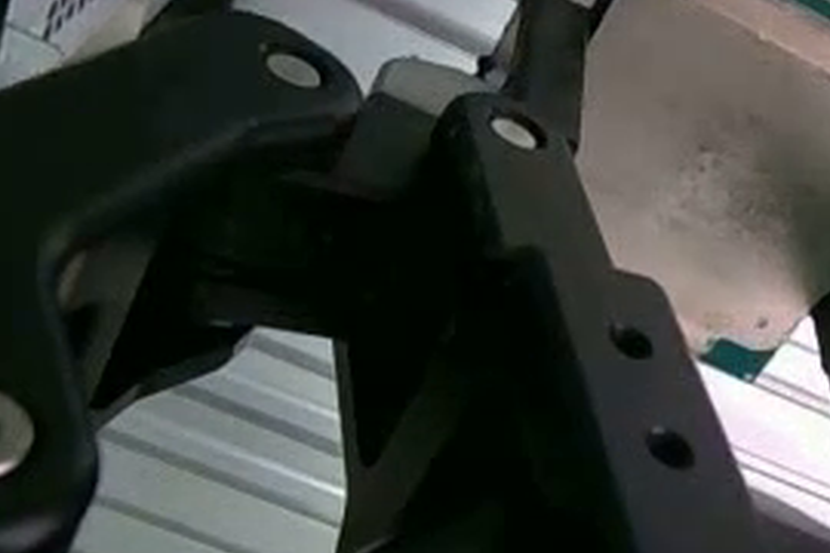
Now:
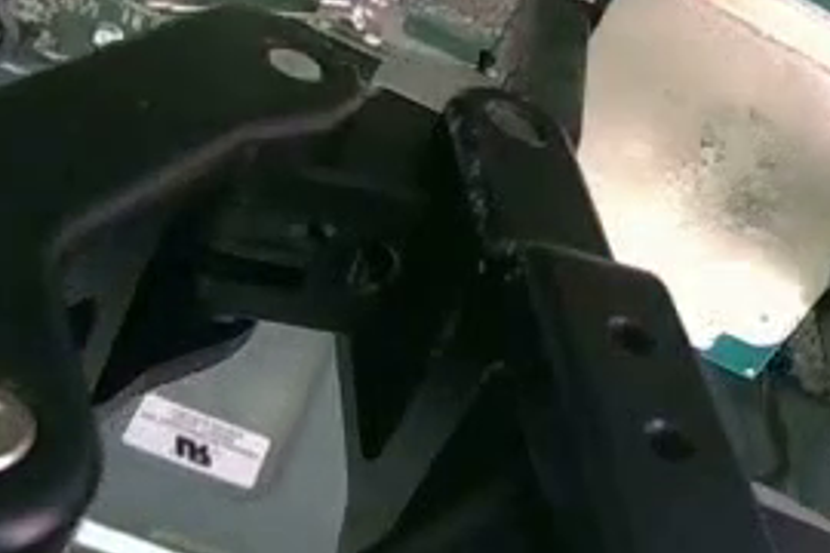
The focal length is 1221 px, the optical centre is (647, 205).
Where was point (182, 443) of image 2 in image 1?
out of view
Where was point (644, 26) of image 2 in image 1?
moved
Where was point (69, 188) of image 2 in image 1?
on the gripper
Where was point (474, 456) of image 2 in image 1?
on the gripper
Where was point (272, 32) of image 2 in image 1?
on the gripper
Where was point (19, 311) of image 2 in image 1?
on the gripper
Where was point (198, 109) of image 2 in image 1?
on the gripper
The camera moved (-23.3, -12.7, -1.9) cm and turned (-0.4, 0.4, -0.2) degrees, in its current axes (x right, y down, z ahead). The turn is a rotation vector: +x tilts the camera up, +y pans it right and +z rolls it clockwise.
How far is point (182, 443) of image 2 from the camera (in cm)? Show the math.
Same point in image 1: out of view, so can't triangulate
Depth ≈ 27.1 cm
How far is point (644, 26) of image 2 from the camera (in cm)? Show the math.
Same point in image 1: it moved, so can't triangulate
Depth ≈ 13.5 cm
